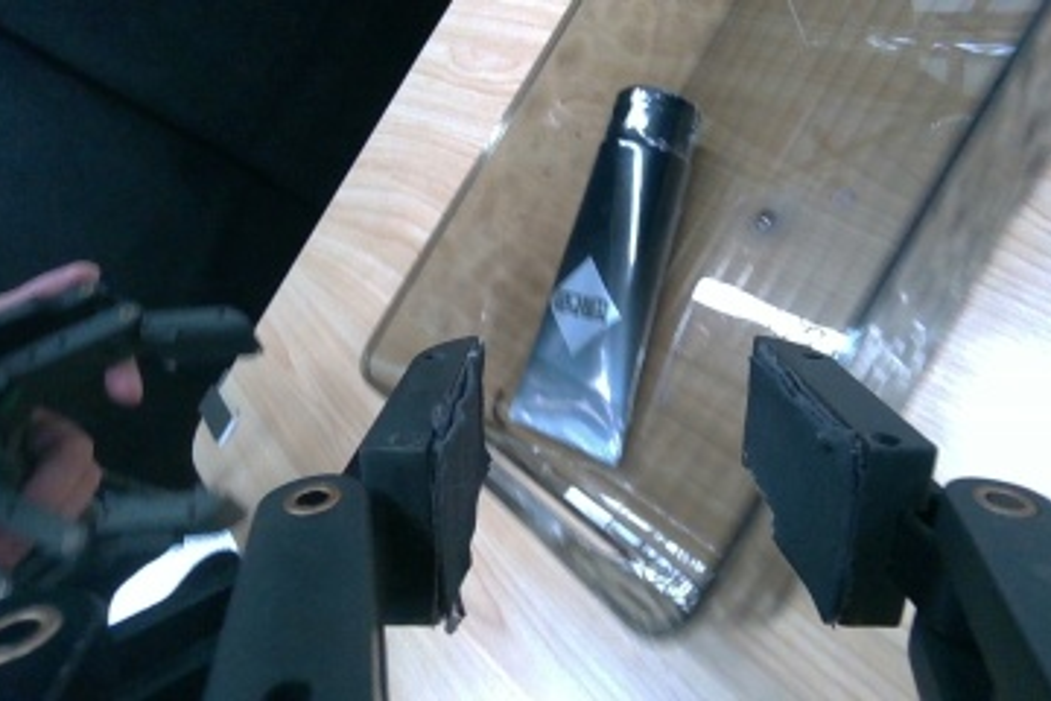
Operator: Would you mind estimating how wide the glossy black tube at (573, 398) is? Give it in cm. A rough figure will do. Tell me briefly.
Robot: About 4 cm.
Operator: How long is the glossy black tube at (573, 398) please? Give it in cm. A rough figure will do. Tell me briefly.
Robot: Somewhere around 14 cm.
Operator: How far away from the viewer does the glossy black tube at (573, 398) sit? Give it in cm. A rough figure will do. Tell me briefly.
Robot: The depth is 25 cm.
